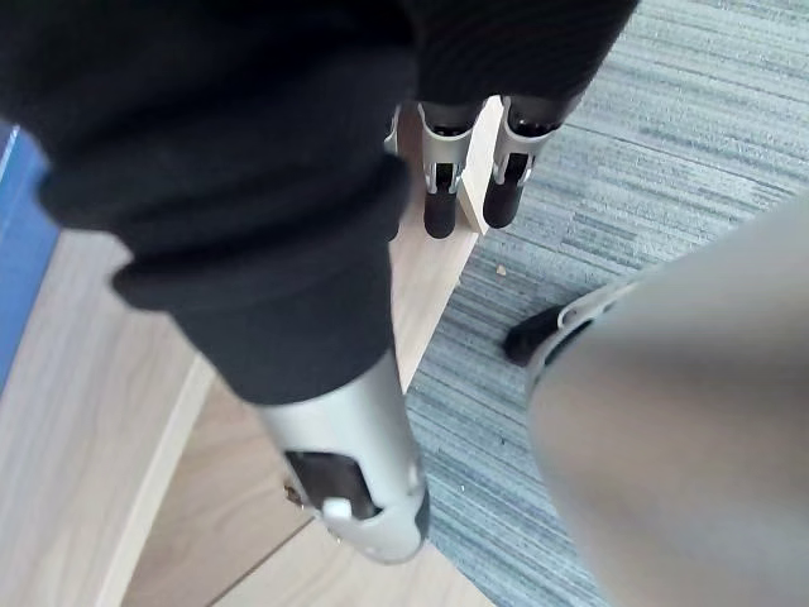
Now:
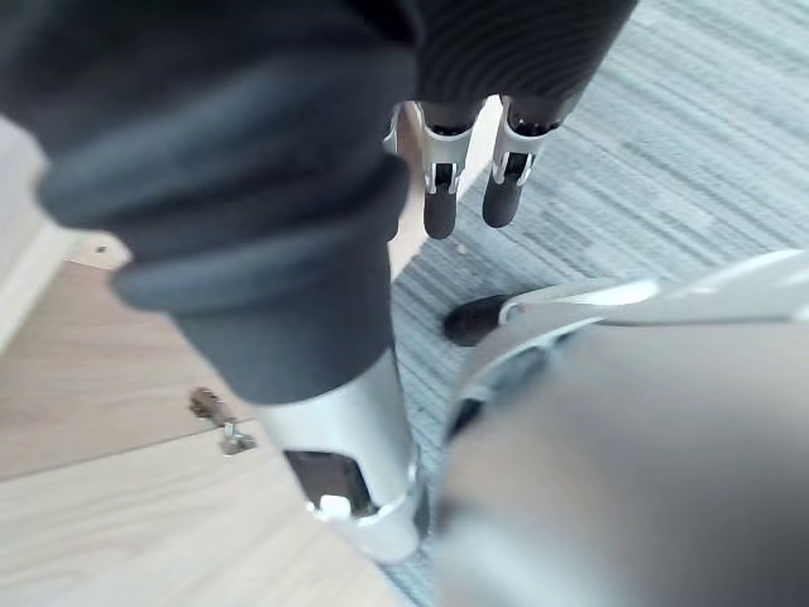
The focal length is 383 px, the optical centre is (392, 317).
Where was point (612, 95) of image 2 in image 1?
[616, 85]
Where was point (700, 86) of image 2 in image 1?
[704, 55]
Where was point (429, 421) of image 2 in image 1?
[515, 452]
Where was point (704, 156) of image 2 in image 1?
[727, 123]
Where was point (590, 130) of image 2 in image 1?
[603, 124]
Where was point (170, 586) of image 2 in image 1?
out of view
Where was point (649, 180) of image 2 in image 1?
[677, 159]
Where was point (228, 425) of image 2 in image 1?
hidden
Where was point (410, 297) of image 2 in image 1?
[462, 330]
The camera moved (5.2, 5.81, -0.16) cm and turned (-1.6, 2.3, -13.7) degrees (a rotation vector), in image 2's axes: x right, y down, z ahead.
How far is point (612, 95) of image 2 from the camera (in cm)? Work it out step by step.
Same point in image 1: (616, 85)
Lens distortion: small
Corrected for the turn = (616, 85) rotated by (1.6, -2.3, 13.7) degrees = (648, 134)
Parallax in y = 134 − 95 = 39 px
Pixels from centre = 134 − 317 = -183 px
Depth = (focal length × move down − pixels from centre × move ahead) / parallax = (383 × 5.81 − (-183) × (-0.16)) / 39 = (2225.23 − 29.28) / 39 = 2195.95 / 39 = 56.3 cm
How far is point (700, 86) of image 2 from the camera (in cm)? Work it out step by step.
Same point in image 1: (704, 55)
Lens distortion: small
Corrected for the turn = (704, 55) rotated by (1.6, -2.3, 13.7) degrees = (737, 127)
Parallax in y = 127 − 86 = 41 px
Pixels from centre = 127 − 317 = -190 px
Depth = (focal length × move down − pixels from centre × move ahead) / parallax = (383 × 5.81 − (-190) × (-0.16)) / 41 = (2225.23 − 30.4) / 41 = 2194.83 / 41 = 53.5 cm
